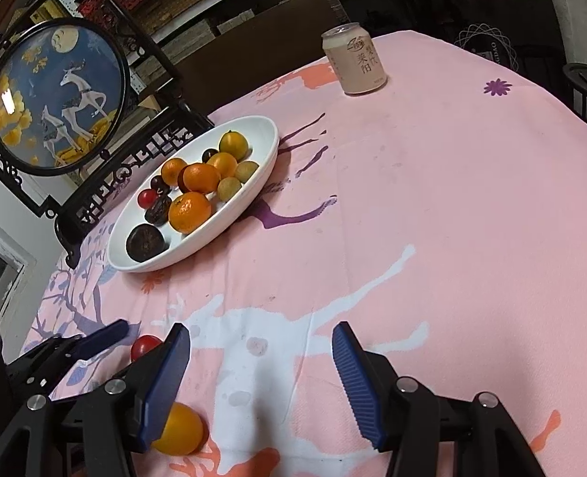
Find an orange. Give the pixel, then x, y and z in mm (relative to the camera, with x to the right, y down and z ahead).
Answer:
(179, 428), at (-64, 109, 134)

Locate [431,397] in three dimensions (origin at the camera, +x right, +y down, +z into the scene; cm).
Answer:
(4.2, 4.6, 7.0)

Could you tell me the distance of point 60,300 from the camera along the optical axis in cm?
40.3

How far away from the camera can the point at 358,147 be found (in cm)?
26.7

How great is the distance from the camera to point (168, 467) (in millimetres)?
138

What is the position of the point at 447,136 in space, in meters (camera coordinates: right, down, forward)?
(0.135, -0.089, 0.219)

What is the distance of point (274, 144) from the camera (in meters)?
0.276

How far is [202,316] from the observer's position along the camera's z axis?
21.9 cm

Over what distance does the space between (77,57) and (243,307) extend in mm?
516

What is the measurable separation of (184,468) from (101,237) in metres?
0.441

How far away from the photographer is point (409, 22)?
91.0 centimetres

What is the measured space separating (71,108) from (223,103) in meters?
0.820

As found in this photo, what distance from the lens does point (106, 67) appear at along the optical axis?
1.227ft

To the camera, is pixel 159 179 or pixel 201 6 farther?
pixel 201 6

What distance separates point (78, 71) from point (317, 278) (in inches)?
20.78

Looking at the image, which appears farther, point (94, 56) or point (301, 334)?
point (94, 56)

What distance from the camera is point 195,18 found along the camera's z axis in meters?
0.890

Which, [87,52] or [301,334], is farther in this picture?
[87,52]
